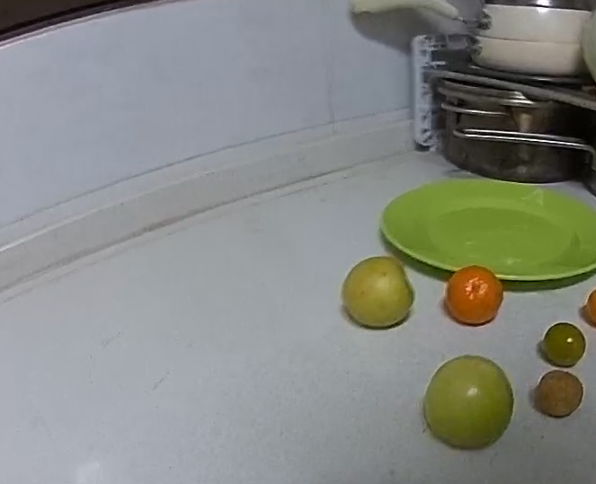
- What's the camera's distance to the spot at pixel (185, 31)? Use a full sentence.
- From where the picture was taken, the spot at pixel (185, 31) is about 579 mm away.
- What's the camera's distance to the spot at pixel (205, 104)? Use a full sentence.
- From where the picture was taken, the spot at pixel (205, 104) is about 620 mm away.
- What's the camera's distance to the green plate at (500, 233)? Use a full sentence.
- From where the picture was taken, the green plate at (500, 233) is about 508 mm away.
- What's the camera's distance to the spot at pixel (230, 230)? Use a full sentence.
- From where the picture was taken, the spot at pixel (230, 230) is about 585 mm away.
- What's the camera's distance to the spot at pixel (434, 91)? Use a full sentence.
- From where the picture was taken, the spot at pixel (434, 91) is about 719 mm away.
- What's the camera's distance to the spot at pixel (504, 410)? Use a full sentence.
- From where the picture was taken, the spot at pixel (504, 410) is about 268 mm away.
